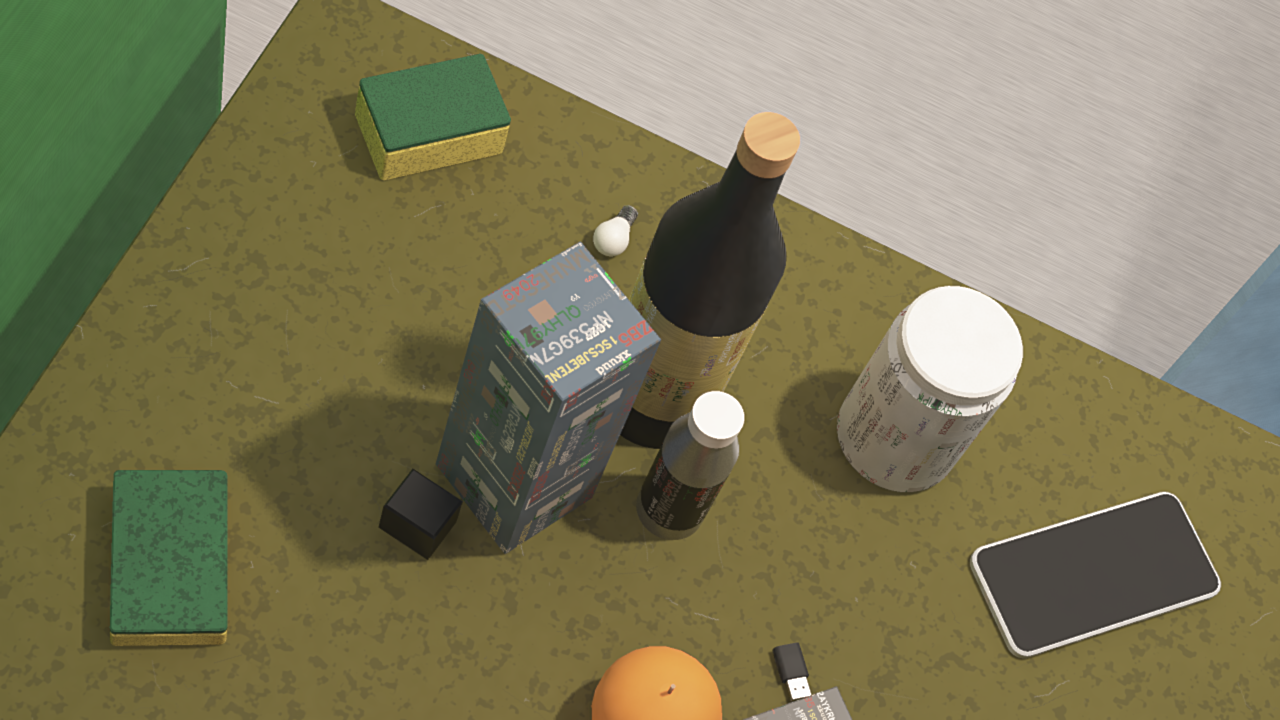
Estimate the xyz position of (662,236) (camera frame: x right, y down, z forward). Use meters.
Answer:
(0.013, -0.069, 1.223)

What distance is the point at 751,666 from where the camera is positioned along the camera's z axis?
1.32 metres

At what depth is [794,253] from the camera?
1.47 m

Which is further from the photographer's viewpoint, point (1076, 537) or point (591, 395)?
point (1076, 537)

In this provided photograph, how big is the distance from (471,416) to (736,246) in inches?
7.40

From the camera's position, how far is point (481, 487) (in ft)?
4.26

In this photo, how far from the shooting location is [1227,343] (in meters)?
2.08

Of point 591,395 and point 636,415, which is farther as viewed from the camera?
point 636,415

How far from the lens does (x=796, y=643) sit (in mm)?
1325

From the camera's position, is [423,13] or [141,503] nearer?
[141,503]

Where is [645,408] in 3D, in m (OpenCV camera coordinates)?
(0.003, 0.030, 1.335)

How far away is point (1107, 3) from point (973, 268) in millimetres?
460

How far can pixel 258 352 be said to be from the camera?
53.31 inches

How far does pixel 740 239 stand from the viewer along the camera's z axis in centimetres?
118.9

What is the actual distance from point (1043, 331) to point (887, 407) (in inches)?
7.97

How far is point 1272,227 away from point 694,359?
155.3cm

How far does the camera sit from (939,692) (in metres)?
1.34

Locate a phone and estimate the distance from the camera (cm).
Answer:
(1094, 574), 138.9 cm

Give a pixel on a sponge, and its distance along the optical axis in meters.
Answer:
(169, 558), 1.254 meters
